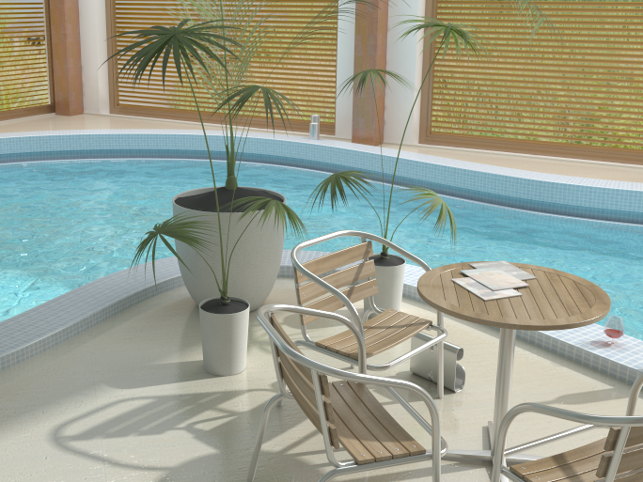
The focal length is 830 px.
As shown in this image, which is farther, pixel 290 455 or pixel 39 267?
pixel 39 267

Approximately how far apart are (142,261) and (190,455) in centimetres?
337

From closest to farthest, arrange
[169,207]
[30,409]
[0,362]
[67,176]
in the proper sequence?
[30,409] → [0,362] → [169,207] → [67,176]

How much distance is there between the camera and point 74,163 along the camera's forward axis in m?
10.2

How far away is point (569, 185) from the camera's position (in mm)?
8040

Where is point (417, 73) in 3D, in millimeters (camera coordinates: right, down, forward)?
(1167, -2032, 10115)

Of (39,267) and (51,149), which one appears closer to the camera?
(39,267)

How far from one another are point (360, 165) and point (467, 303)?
659cm

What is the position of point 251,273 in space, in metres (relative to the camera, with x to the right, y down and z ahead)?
(-0.39, 0.18, 4.67)

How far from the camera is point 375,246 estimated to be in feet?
23.2

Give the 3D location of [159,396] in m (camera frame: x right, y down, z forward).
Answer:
(-0.75, 0.71, 3.84)

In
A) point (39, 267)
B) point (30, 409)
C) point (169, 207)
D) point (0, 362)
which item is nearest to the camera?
point (30, 409)

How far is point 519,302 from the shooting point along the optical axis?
309 centimetres

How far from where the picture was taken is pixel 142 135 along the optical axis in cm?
1045

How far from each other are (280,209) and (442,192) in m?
5.06

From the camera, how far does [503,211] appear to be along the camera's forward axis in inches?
327

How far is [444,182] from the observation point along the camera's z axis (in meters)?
8.84

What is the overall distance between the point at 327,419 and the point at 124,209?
588 centimetres

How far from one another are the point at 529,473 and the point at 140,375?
2.05 meters

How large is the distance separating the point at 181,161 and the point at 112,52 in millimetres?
2981

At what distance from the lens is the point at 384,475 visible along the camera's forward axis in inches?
129

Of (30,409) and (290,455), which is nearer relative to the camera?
(290,455)

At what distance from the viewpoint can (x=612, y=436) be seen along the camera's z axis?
2.31 metres
